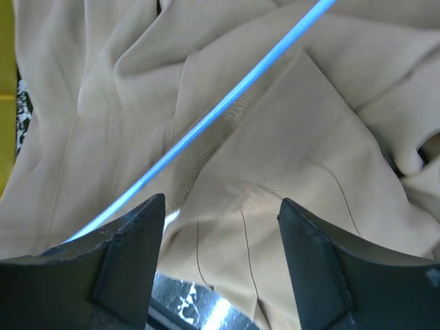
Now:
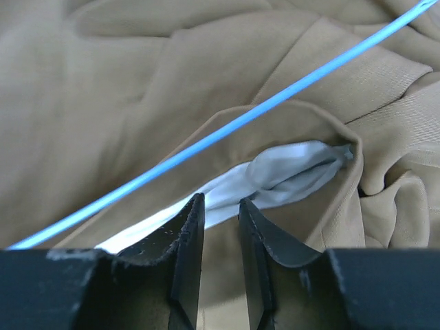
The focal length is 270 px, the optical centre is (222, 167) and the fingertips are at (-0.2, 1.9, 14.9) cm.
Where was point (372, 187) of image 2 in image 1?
[405, 164]
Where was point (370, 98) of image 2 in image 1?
[372, 84]
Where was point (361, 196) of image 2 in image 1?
[399, 176]
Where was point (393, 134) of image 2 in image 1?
[405, 117]
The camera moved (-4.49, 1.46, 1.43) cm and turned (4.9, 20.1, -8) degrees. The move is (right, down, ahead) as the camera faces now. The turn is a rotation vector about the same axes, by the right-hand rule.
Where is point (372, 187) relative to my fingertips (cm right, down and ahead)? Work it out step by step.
Match in image 1: (405, 164)
Lens distortion: small
Without the rotation = (405, 164) rotated by (-4.9, -20.1, 8) degrees = (288, 202)
Shift in x = 288 - 372 = -84 px
Pixels from centre = 288 - 222 = 66 px
Depth = (focal length * move right - pixels from centre * move ahead) / shift = (270 * (-4.49) - 66 * 1.43) / (-84) = (-1212.3 - 94.38) / (-84) = -1306.68 / (-84) = 15.6 cm
Right of the camera = (x - centre x) * depth / focal length = (372 - 222) * 15.6 / 270 = 8.7 cm
Down from the camera = (y - centre y) * depth / focal length = (187 - 167) * 15.6 / 270 = 1.2 cm
Offset = (right, down, depth) - fingertips = (8.7, 1.2, 15.6) - (-0.2, 1.9, 14.9) = (8.9, -0.7, 0.7) cm
Would the fingertips close on that exact spot? no
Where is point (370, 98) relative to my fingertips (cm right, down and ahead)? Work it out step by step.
Match in image 1: (372, 84)
Lens distortion: small
Without the rotation = (372, 84) rotated by (-4.9, -20.1, 8) degrees = (270, 130)
Shift in x = 270 - 370 = -100 px
Pixels from centre = 270 - 222 = 48 px
Depth = (focal length * move right - pixels from centre * move ahead) / shift = (270 * (-4.49) - 48 * 1.43) / (-100) = (-1212.3 - 68.64) / (-100) = -1280.94 / (-100) = 12.8 cm
Right of the camera = (x - centre x) * depth / focal length = (370 - 222) * 12.8 / 270 = 7.0 cm
Down from the camera = (y - centre y) * depth / focal length = (98 - 167) * 12.8 / 270 = -3.3 cm
Offset = (right, down, depth) - fingertips = (7.0, -3.3, 12.8) - (-0.2, 1.9, 14.9) = (7.2, -5.2, -2.1) cm
Would the fingertips close on that exact spot? no
